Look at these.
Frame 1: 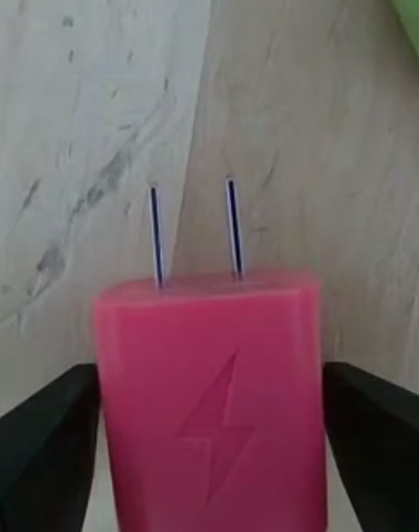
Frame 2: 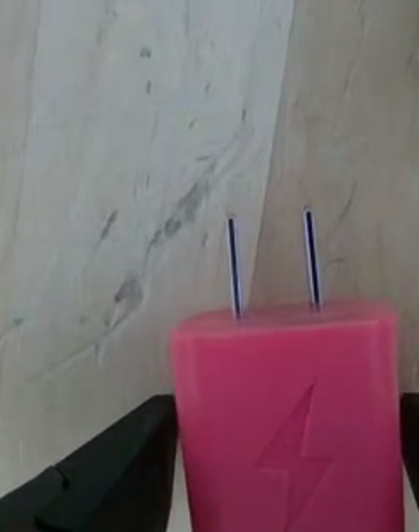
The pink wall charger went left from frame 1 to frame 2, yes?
No
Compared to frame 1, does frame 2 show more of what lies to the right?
No
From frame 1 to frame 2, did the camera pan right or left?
Left
